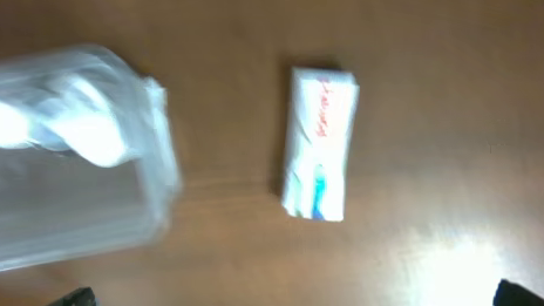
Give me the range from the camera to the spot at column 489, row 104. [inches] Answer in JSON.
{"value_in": 13.7}

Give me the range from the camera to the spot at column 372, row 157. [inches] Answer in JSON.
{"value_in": 14.1}

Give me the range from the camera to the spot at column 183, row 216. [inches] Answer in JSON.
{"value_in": 14.6}

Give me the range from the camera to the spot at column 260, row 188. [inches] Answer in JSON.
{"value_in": 14.3}

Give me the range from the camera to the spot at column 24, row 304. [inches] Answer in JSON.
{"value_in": 15.2}

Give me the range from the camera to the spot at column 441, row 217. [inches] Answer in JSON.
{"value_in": 14.4}

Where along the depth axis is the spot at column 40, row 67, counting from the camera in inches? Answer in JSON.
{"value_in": 13.8}

